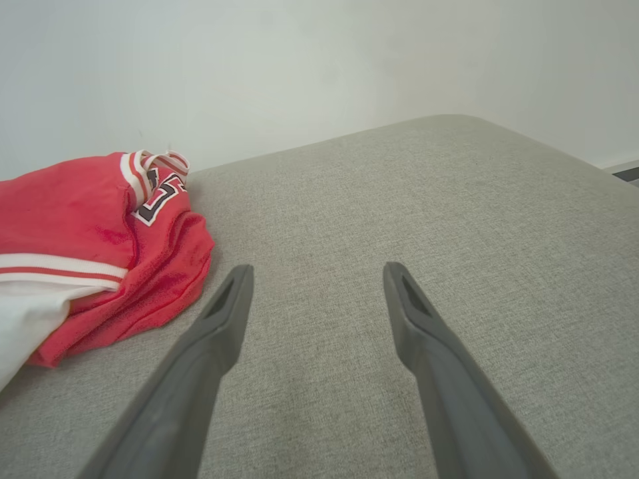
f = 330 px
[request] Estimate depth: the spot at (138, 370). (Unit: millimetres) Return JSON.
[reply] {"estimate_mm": 186}
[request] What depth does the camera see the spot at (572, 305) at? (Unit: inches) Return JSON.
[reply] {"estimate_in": 6.8}
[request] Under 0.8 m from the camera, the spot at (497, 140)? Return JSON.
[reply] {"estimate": true}
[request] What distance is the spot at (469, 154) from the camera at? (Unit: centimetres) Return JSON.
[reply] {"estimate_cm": 34.3}
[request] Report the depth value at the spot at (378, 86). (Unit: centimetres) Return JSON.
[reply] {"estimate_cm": 59.5}
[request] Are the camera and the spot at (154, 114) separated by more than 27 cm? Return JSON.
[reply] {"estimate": true}
